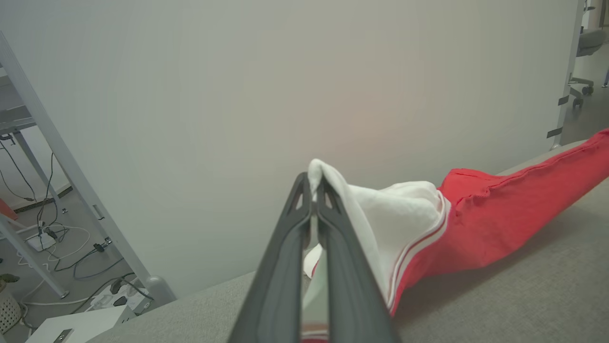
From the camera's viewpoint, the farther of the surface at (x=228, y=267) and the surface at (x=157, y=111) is the surface at (x=228, y=267).
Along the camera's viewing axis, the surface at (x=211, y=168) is 0.477 m out.
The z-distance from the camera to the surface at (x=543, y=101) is 0.597 m.
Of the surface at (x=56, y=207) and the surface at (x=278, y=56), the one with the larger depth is the surface at (x=56, y=207).
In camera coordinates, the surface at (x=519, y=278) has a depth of 0.230 m.
